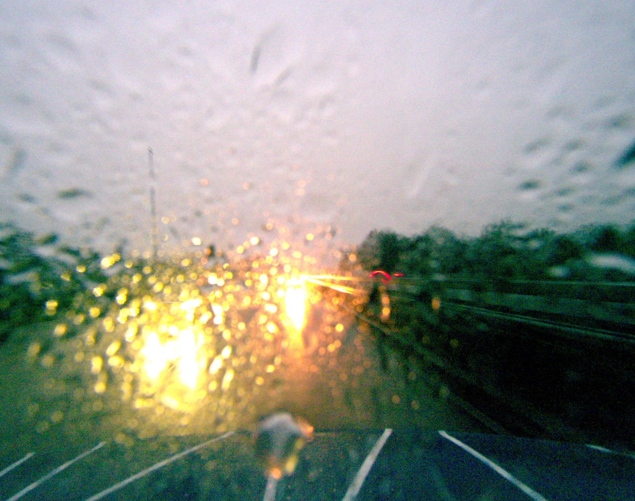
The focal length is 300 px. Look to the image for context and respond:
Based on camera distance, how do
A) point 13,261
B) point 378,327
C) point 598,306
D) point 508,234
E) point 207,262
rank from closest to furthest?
point 598,306, point 378,327, point 13,261, point 207,262, point 508,234

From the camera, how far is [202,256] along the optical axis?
4724 cm

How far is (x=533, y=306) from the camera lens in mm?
4371

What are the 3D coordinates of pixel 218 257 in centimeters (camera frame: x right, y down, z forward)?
(-1963, 139, 5797)

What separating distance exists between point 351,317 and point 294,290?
26.5 metres

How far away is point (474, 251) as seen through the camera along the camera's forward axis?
70.2 m

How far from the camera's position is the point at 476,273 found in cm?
5426

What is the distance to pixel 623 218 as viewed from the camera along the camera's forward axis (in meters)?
18.2

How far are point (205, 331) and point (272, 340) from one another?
2.75 meters

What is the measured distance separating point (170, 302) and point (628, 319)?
10.4m

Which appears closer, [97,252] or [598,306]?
[598,306]

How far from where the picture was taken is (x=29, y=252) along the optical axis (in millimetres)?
31409

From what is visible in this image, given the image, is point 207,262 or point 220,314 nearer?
point 220,314

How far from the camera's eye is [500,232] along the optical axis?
6780cm

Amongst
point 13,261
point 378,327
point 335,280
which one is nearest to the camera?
point 378,327

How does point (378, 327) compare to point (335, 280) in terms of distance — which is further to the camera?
point (335, 280)

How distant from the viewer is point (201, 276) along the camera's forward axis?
40.1 m

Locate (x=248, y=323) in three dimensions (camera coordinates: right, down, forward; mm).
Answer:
(-2452, 2552, 10306)

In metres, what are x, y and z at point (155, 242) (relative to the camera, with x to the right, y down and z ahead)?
(-15.16, -0.69, 27.08)

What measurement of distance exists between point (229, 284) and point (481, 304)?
42.1 meters

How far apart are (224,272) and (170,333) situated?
45708 millimetres

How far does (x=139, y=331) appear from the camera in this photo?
899 centimetres

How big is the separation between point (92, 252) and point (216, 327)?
4921 centimetres
